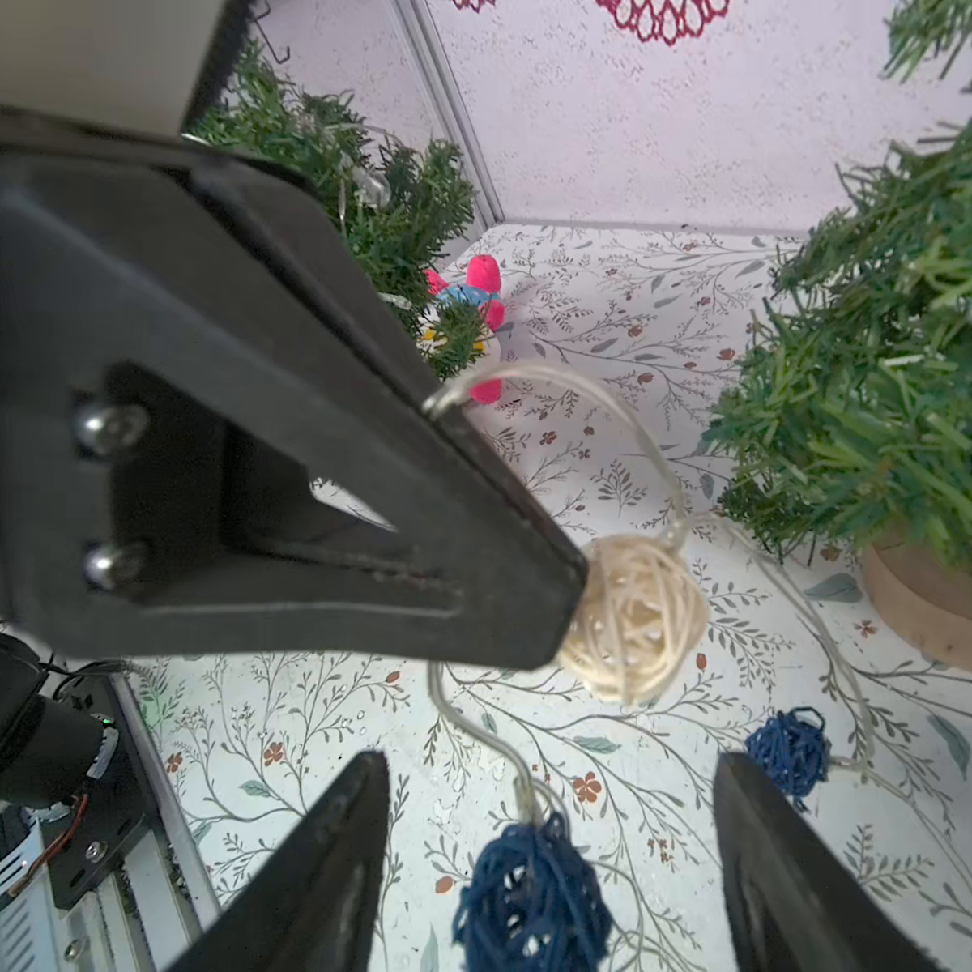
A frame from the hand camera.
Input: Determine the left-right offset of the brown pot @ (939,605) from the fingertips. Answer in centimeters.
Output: Estimate: 18.3 centimeters to the right.
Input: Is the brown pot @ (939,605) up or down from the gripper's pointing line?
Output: You'd move down.
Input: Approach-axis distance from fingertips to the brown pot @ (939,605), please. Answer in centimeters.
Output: Around 14.4 centimeters forward.
